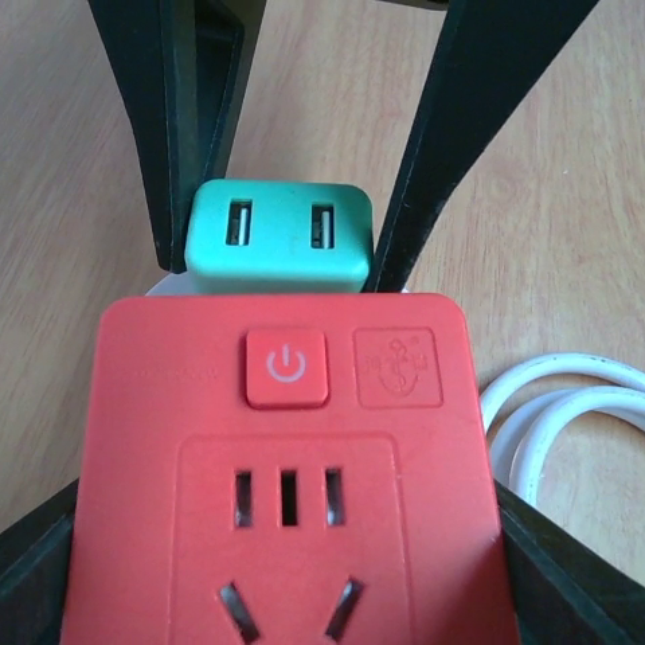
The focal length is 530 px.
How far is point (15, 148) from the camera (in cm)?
20.7
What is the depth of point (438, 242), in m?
0.21
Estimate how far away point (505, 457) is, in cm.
16.9
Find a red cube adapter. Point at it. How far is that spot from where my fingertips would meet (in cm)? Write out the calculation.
Where the fingertips would meet: pixel (292, 504), depth ~ 9.5 cm
Red cube adapter: pixel (285, 487), depth ~ 7.5 cm
Forward = object depth - fingertip depth = 7.5 - 9.5 = -2.0 cm
Right of the fingertips ~ -0.1 cm
Down from the fingertips ~ -1.0 cm
Total distance = sqrt(forward**2 + right**2 + down**2) = sqrt((-2.0)**2 + (-0.1)**2 + (-1.0)**2) = 2.2 cm
